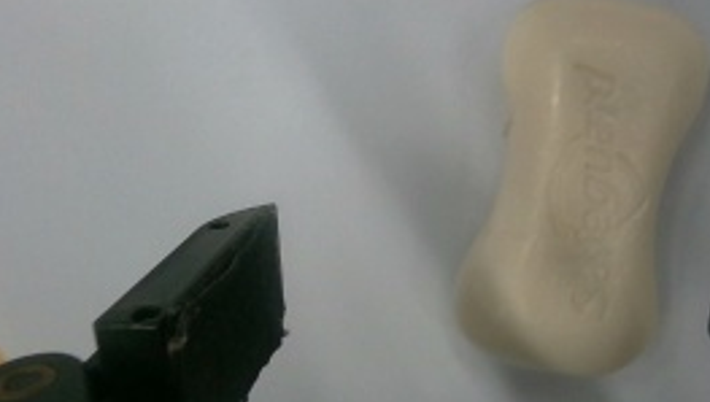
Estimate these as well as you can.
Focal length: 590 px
- What distance separates the soap near (584,179) from the camera (millimeters)?
- Somewhere near 129 mm.
- How much further from the camera does pixel (646,327) appear to be than pixel (155,381) (millimeters)?
- My estimate is 66 mm.
- The soap near (584,179) and pixel (384,168): distance (millimeters)?
- It's about 59 mm.
- Relative to the camera, is pixel (595,9) farther off than pixel (368,49)? Answer yes or no.
- No
- How much is the distance from pixel (646,327) to pixel (190,209) (millimeters)?
- It comes to 129 mm.
- How far is pixel (506,381) from me, looking through this camera (millimeters)?
- Somewhere near 168 mm.
- What distance separates pixel (506,381) from pixel (368,49) (millimeters)?
- About 104 mm, straight-line.
- Does pixel (190,209) sit beyond the 430 mm mark from the camera? Answer yes or no.
- No
